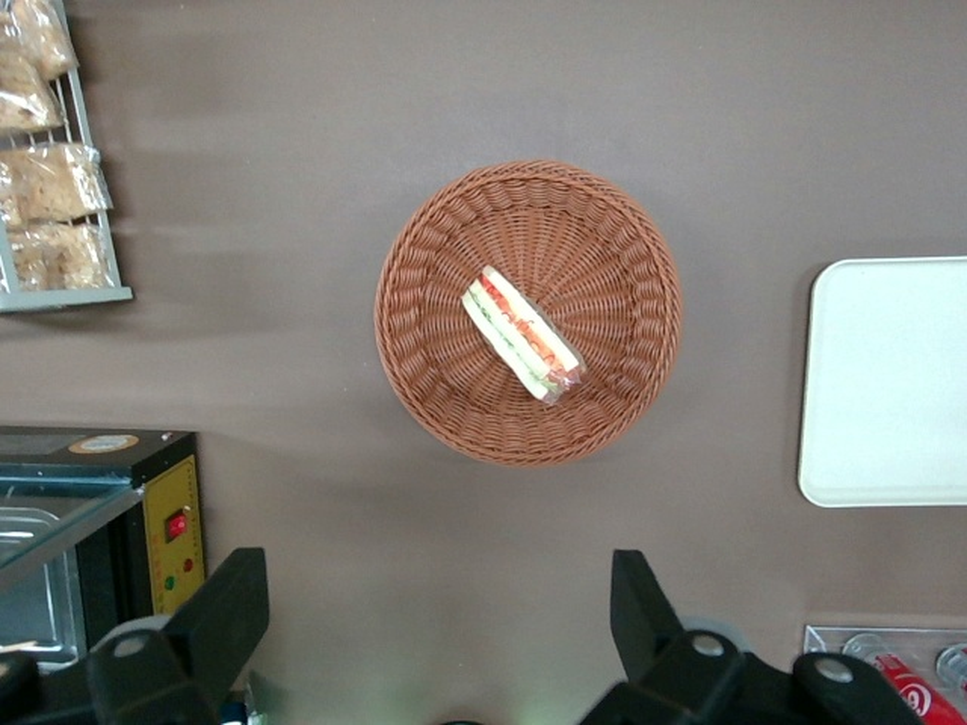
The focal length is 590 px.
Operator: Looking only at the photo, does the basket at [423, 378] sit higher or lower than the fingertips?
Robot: Higher
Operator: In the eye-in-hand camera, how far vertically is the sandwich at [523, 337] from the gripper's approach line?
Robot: 2.1cm up
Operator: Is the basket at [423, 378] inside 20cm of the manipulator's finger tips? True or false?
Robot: False
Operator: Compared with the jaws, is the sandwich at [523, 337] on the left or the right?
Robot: Right
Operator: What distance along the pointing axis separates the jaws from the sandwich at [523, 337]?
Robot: Roughly 36.8cm
